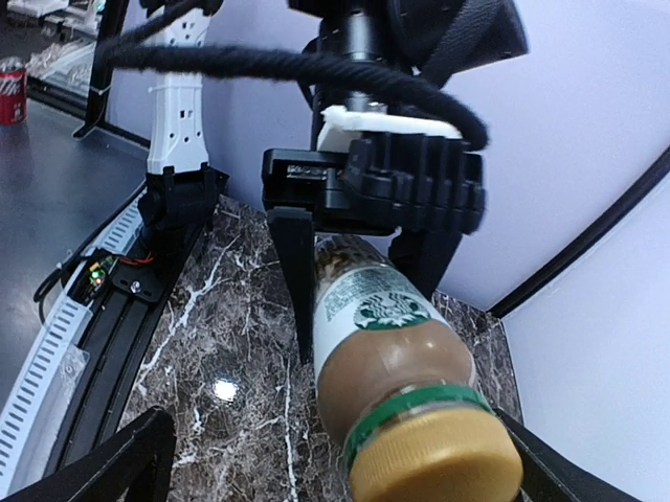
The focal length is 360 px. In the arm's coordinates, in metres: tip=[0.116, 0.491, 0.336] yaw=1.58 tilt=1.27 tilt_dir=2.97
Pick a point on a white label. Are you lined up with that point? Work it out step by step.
White label: pixel (373, 297)
Going straight down, the gripper lands at: (326, 433)
Error right in the picture ≈ 0.006 m
Error up in the picture ≈ 0.038 m
Picture right, in the arm's axes = (cos(yaw), sin(yaw)) = (cos(1.58), sin(1.58)) = (-0.009, 1.000)
Picture up, in the arm's axes = (-sin(yaw), cos(yaw)) = (-1.000, -0.009)
Move = error right × picture right + error up × picture up = 0.006 × (-0.009, 1.000) + 0.038 × (-1.000, -0.009) = (-0.038, 0.006) m
Target = tip + move = (0.116, 0.491) + (-0.038, 0.006) = (0.078, 0.497) m
Distance to move = √((-0.038)² + 0.006²) = 0.038 m
Lined up (within 0.02 m)? 0.038 ≥ 0.02, so no
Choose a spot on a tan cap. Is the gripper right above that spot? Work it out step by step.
Tan cap: pixel (447, 455)
Going straight down, the gripper lands at: (326, 433)
Error right in the picture ≈ 0.000 m
Error up in the picture ≈ -0.017 m
Picture right, in the arm's axes = (cos(yaw), sin(yaw)) = (cos(1.58), sin(1.58)) = (-0.009, 1.000)
Picture up, in the arm's axes = (-sin(yaw), cos(yaw)) = (-1.000, -0.009)
Move = error right × picture right + error up × picture up = 0.000 × (-0.009, 1.000) + (-0.017) × (-1.000, -0.009) = (0.017, 0.000) m
Target = tip + move = (0.116, 0.491) + (0.017, 0.000) = (0.133, 0.491) m
Distance to move = √(0.017² + 0.000²) = 0.017 m
Lined up (within 0.02 m)? 0.017 < 0.02, so yes
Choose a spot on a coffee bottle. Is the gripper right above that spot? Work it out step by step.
Coffee bottle: pixel (422, 438)
Going straight down, the gripper lands at: (326, 433)
Error right in the picture ≈ -0.002 m
Error up in the picture ≈ -0.012 m
Picture right, in the arm's axes = (cos(yaw), sin(yaw)) = (cos(1.58), sin(1.58)) = (-0.009, 1.000)
Picture up, in the arm's axes = (-sin(yaw), cos(yaw)) = (-1.000, -0.009)
Move = error right × picture right + error up × picture up = -0.002 × (-0.009, 1.000) + (-0.012) × (-1.000, -0.009) = (0.012, -0.002) m
Target = tip + move = (0.116, 0.491) + (0.012, -0.002) = (0.128, 0.489) m
Distance to move = √(0.012² + (-0.002)²) = 0.012 m
Lined up (within 0.02 m)? 0.012 < 0.02, so yes
